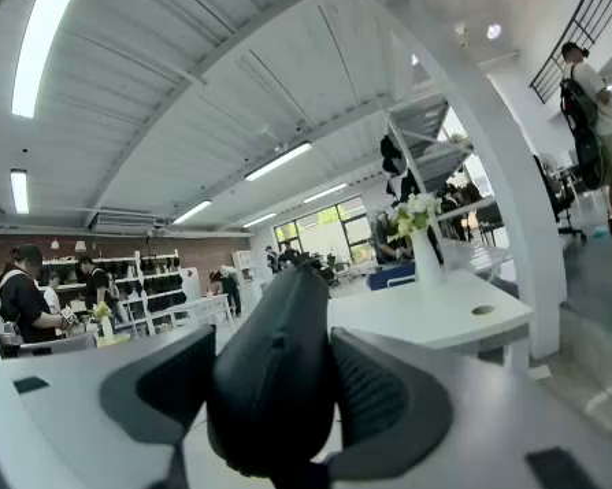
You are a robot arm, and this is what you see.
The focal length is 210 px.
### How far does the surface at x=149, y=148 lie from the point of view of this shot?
2.21 meters

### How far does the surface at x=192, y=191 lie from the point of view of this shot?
3.82 meters

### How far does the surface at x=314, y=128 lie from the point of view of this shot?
3.10 meters

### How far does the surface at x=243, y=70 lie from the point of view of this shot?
1.65 meters

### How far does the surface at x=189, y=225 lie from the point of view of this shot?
4.85 meters

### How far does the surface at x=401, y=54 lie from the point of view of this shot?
1.68 meters

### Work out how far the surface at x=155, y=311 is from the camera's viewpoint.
3.68 meters

